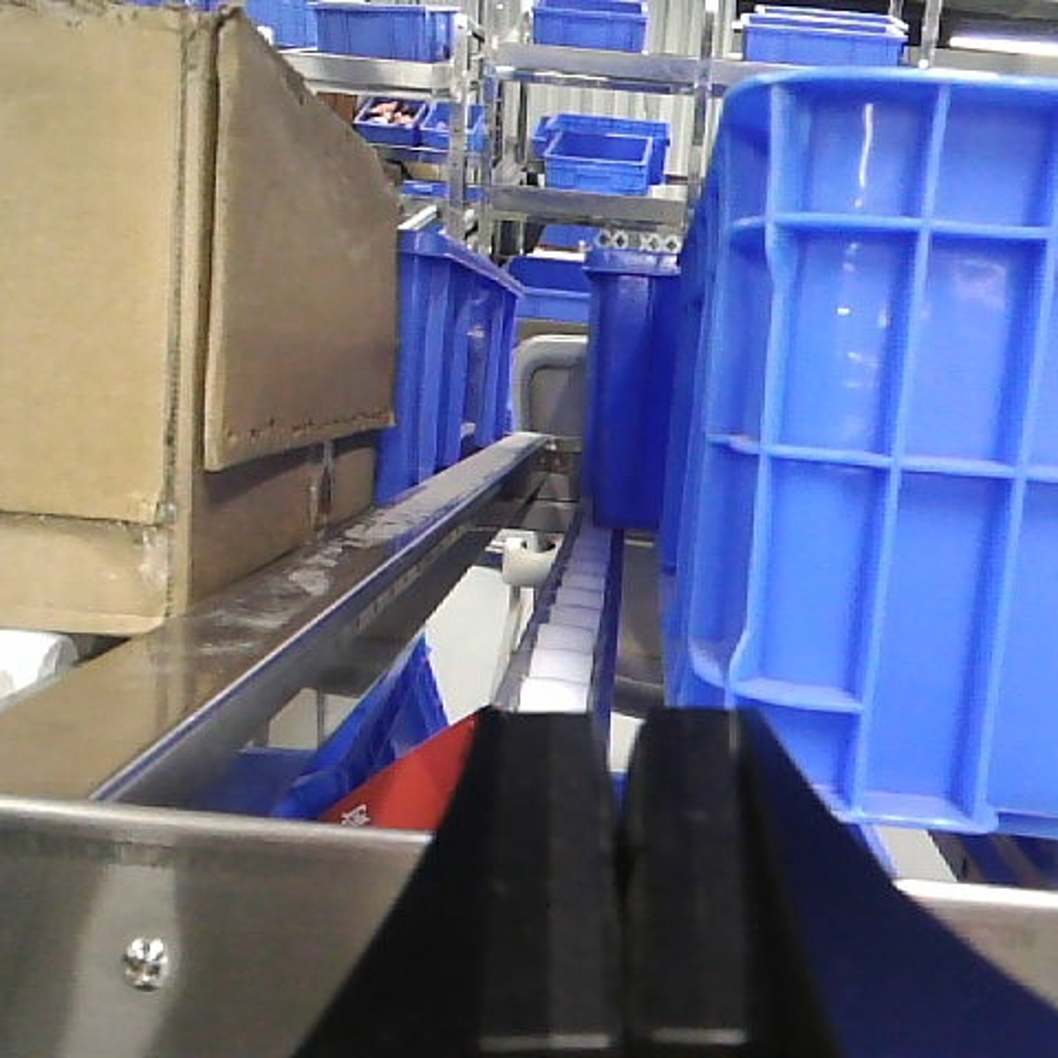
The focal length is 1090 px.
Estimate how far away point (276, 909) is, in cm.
18.4
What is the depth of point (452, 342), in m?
0.738
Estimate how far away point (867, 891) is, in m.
0.082
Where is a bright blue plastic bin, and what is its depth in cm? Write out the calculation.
Location: (990, 441)
Endpoints: (987, 831), (1026, 80)
Size in the image = √((1026 - 987)² + (831 - 80)²) = 752 px
Real size ≈ 17.1 cm
Depth = focal length · real size / size in the image = 1090 · 17.1 / 752 = 24.8 cm
